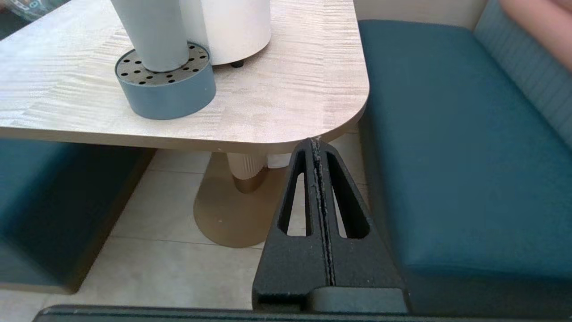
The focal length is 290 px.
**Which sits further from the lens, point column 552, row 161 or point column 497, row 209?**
Probably point column 552, row 161.

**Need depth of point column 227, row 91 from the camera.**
That's 0.414m.

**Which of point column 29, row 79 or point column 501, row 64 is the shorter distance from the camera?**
Should be point column 29, row 79.

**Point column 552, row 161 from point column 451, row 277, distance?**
Close to 0.454m.

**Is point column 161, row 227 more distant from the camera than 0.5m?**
yes

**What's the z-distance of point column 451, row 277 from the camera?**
Point column 451, row 277 sits about 0.583m away.

